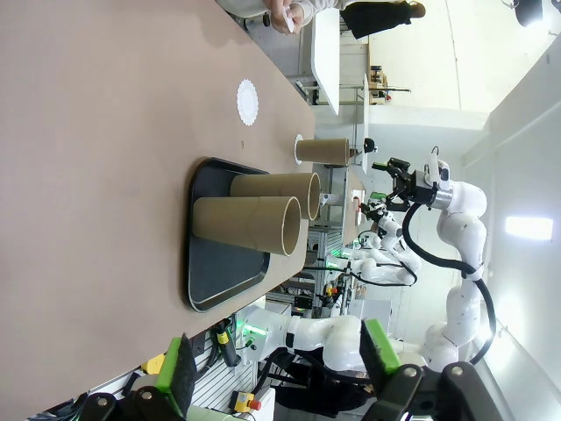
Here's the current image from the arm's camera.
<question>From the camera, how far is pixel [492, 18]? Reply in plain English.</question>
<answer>About 3.09 m from the camera.</answer>
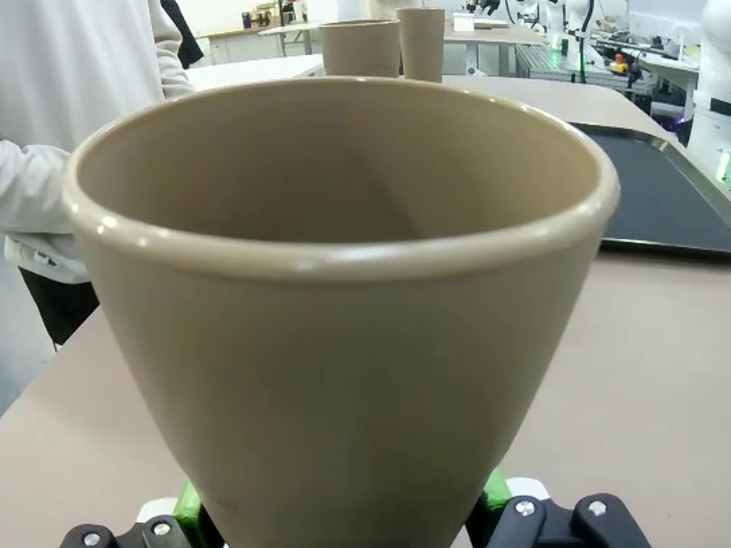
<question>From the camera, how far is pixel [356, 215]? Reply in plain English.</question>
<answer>About 0.11 m from the camera.</answer>
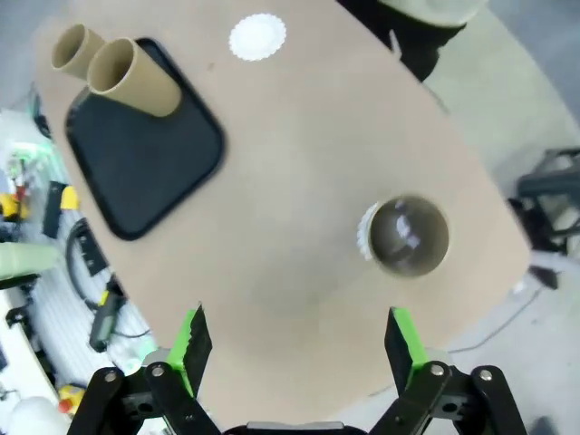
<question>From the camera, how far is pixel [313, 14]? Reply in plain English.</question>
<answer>About 0.47 m from the camera.</answer>
